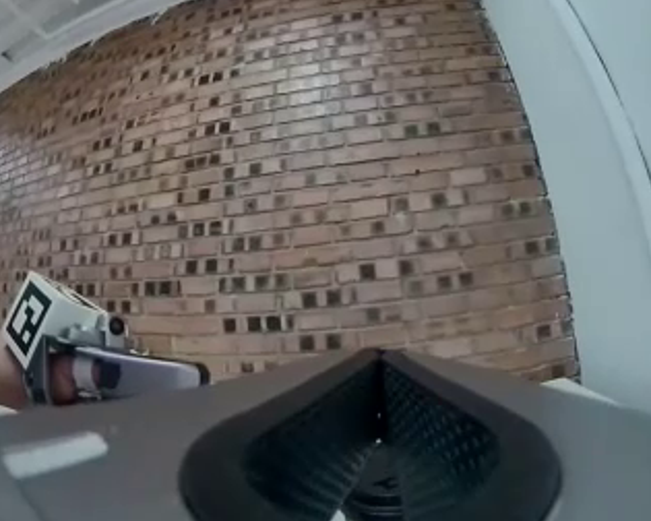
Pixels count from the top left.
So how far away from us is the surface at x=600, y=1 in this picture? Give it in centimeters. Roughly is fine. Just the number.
33
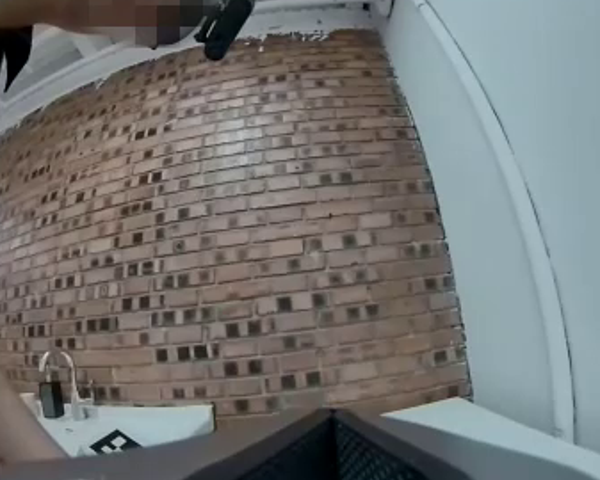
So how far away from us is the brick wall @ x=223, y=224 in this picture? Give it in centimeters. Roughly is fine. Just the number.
93
